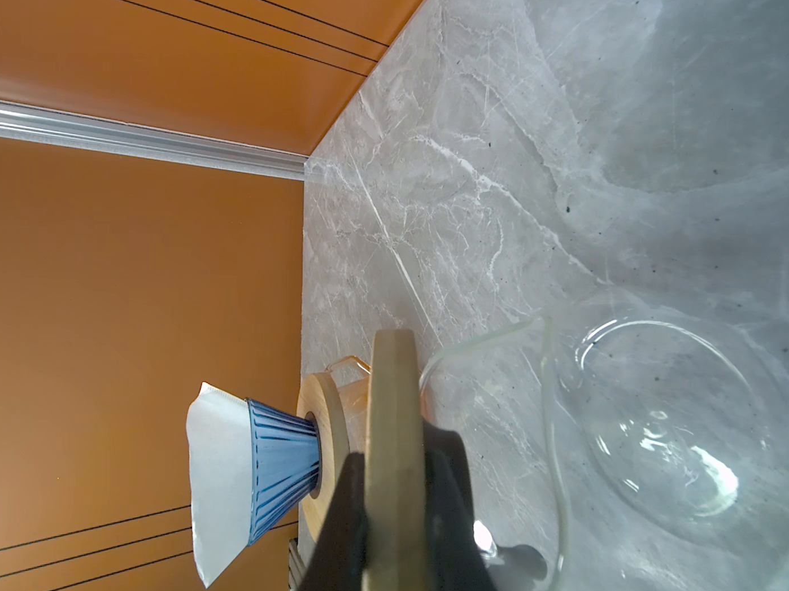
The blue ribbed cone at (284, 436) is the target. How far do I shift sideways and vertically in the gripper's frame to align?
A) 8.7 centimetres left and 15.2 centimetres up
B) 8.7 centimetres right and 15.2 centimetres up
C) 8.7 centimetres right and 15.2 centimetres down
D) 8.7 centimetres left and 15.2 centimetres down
D
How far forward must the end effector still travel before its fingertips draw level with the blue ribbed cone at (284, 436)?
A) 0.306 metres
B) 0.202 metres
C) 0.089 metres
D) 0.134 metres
D
